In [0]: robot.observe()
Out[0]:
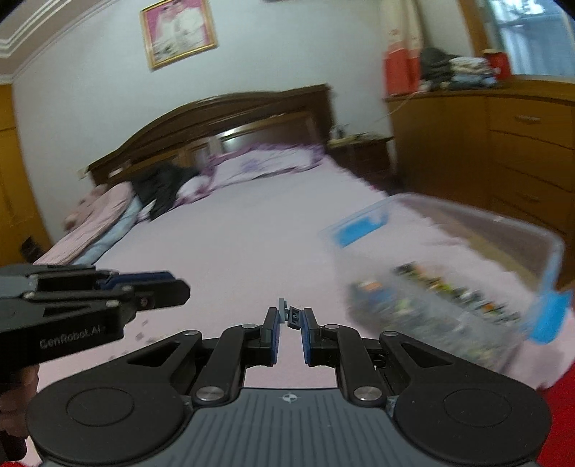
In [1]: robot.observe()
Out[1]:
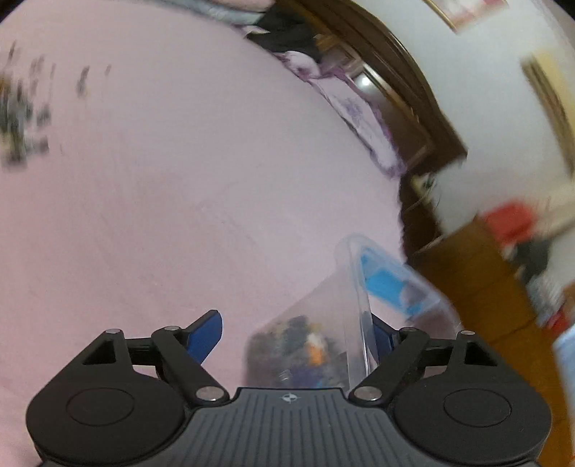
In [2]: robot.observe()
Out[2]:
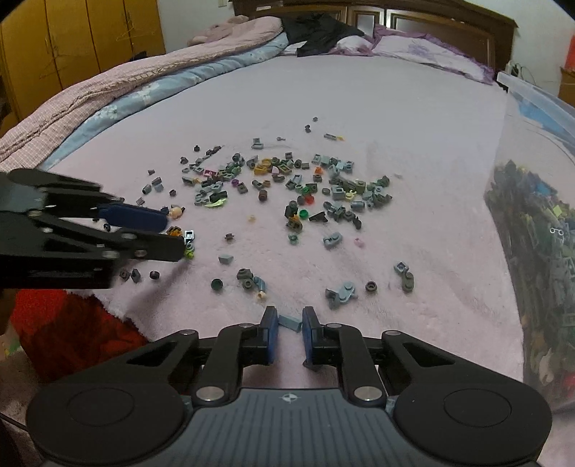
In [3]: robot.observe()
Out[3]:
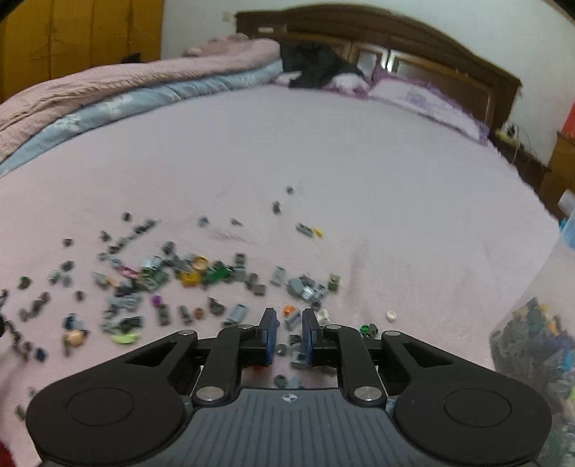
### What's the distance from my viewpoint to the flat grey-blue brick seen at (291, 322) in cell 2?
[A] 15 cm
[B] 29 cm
[A] 15 cm

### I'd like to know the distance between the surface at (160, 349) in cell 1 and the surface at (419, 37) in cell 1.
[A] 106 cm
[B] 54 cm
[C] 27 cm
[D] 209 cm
[D] 209 cm

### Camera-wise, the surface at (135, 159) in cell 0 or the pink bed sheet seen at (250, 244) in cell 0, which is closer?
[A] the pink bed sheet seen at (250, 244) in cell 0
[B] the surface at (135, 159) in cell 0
[A] the pink bed sheet seen at (250, 244) in cell 0

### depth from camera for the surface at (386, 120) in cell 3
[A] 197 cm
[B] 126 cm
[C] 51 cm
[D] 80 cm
[D] 80 cm

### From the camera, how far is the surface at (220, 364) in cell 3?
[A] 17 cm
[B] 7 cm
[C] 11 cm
[B] 7 cm

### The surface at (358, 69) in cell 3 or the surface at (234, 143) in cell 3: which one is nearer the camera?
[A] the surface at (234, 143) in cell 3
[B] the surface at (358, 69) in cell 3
[A] the surface at (234, 143) in cell 3

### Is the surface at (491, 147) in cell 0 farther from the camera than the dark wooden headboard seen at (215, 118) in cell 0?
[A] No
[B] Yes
[A] No

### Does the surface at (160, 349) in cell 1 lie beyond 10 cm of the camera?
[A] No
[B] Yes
[A] No

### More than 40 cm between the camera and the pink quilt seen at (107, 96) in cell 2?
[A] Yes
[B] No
[A] Yes

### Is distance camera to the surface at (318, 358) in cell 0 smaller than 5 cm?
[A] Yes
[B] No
[B] No

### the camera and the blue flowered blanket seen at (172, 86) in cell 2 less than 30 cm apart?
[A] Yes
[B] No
[B] No

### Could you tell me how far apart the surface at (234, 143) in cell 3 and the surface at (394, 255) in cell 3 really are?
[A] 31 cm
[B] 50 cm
[A] 31 cm

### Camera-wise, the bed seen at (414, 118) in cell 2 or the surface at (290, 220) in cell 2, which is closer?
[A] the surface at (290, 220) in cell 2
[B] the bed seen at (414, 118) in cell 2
[A] the surface at (290, 220) in cell 2

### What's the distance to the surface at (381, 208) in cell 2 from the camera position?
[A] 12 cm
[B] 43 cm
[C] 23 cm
[C] 23 cm

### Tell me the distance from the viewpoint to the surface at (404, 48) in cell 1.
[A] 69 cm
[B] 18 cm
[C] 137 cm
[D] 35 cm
[C] 137 cm

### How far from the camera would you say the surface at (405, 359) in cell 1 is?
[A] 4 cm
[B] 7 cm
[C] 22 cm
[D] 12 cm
[B] 7 cm

